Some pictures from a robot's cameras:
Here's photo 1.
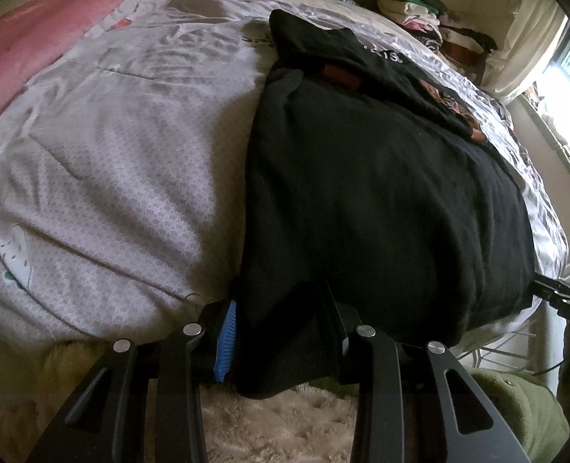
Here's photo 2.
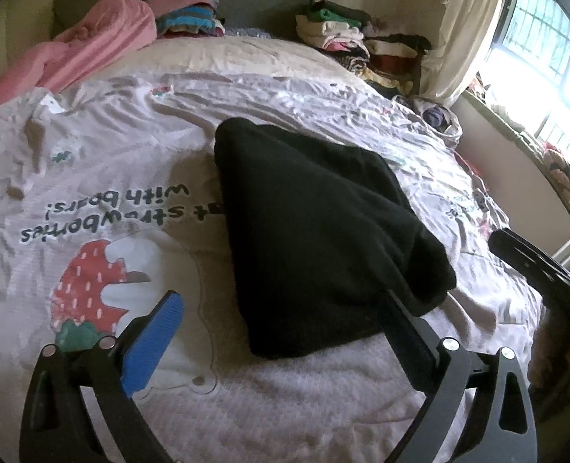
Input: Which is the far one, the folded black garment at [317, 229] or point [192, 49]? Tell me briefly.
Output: I think point [192, 49].
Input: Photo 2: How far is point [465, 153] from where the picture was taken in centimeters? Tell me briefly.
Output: It's about 130.0 cm away.
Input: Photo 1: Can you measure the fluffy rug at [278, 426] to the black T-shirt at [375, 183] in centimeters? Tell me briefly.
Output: Approximately 15.2 cm.
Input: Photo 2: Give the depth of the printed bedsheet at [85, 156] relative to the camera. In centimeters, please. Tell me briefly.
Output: That's 22.5 cm.
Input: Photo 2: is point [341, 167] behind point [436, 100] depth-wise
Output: no
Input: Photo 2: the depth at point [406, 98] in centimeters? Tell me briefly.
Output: I'd estimate 142.1 cm.
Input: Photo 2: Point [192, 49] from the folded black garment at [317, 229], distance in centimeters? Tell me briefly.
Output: Somewhere around 107.6 cm.
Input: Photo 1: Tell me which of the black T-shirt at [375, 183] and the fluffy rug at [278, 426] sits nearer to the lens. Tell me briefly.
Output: That would be the fluffy rug.
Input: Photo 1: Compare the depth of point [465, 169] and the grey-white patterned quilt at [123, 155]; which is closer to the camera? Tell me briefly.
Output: The grey-white patterned quilt at [123, 155] is nearer.
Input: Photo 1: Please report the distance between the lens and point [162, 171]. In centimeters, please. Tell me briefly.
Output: Point [162, 171] sits about 11.3 cm away.
